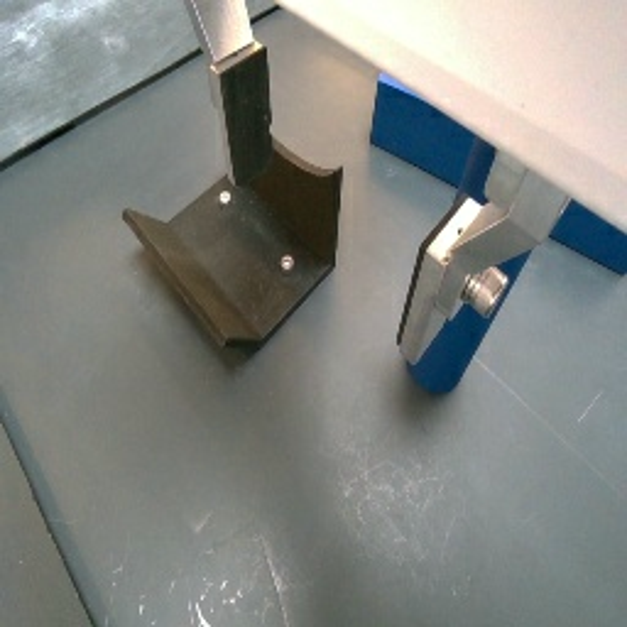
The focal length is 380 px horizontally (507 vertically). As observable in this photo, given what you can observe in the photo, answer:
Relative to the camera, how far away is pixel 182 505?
223mm

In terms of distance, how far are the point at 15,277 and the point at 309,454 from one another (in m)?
0.250

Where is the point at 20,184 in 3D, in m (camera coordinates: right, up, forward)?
(-0.255, 0.086, 0.337)

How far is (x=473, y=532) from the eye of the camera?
0.218 m

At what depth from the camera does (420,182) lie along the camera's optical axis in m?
0.342

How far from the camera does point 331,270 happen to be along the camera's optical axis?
0.297m

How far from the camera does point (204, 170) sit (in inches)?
13.66

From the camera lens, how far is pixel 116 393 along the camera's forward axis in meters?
0.253

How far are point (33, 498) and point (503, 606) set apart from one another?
26.5cm

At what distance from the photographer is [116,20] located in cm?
38.5

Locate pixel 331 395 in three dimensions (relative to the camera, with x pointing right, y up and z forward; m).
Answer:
(0.017, -0.041, 0.254)

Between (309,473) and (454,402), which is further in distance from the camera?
(454,402)

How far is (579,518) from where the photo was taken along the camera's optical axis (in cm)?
22.2

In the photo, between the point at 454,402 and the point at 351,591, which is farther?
the point at 454,402

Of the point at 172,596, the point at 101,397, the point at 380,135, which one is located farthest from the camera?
the point at 380,135

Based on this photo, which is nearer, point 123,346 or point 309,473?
point 309,473

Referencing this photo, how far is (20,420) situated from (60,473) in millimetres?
43

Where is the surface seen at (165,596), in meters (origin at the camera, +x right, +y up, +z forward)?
(-0.076, -0.114, 0.203)

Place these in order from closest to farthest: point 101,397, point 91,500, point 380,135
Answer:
point 91,500 < point 101,397 < point 380,135

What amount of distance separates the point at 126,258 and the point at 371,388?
0.671 ft

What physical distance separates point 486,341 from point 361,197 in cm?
13.6

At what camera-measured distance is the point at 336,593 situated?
20.5 cm

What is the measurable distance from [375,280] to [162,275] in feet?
0.540
